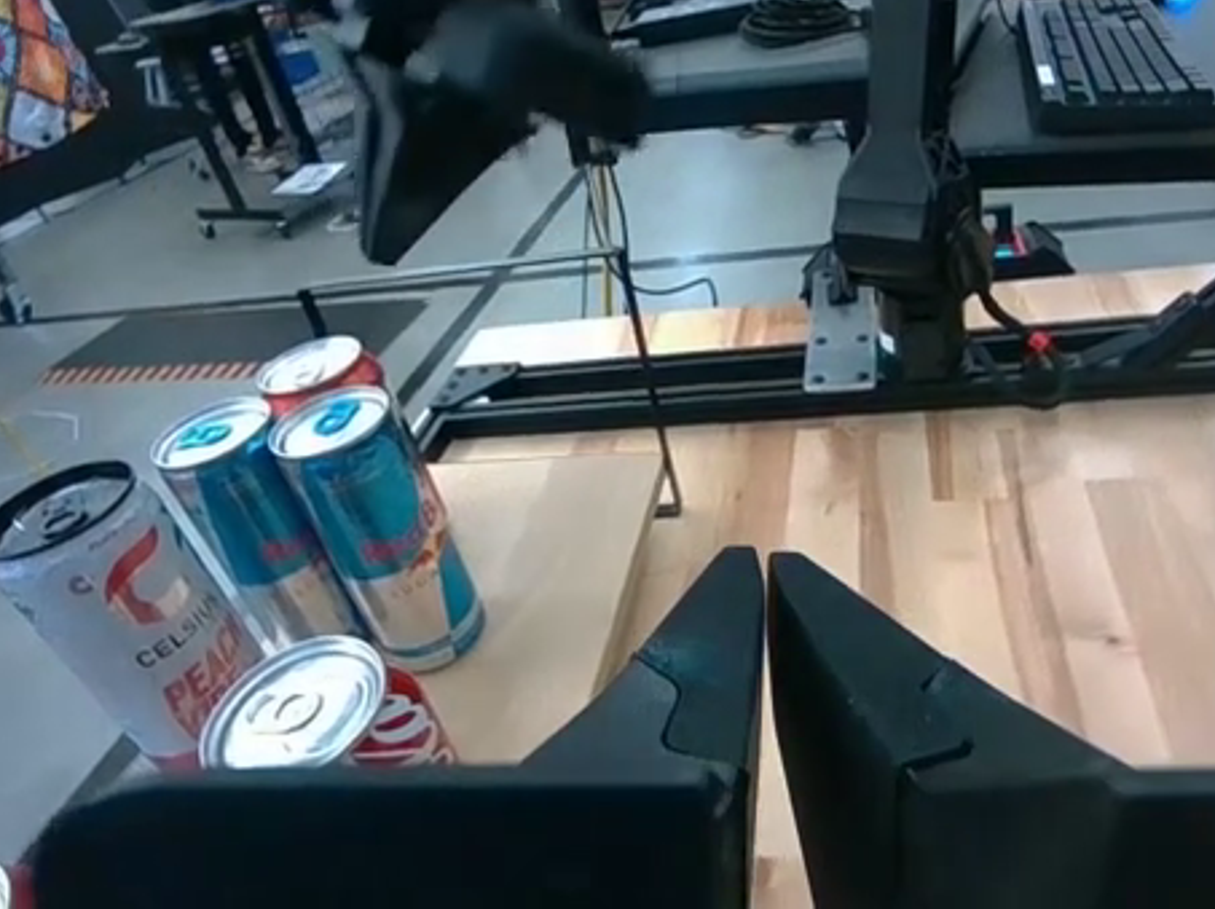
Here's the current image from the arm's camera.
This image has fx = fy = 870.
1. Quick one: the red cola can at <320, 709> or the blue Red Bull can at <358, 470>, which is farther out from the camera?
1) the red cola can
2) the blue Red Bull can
2
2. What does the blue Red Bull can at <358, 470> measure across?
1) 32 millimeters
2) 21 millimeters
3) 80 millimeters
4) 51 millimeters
4
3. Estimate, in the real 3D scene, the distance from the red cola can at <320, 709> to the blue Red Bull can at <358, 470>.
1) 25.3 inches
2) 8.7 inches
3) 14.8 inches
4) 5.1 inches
4
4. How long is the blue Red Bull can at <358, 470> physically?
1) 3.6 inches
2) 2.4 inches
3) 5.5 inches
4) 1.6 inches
3
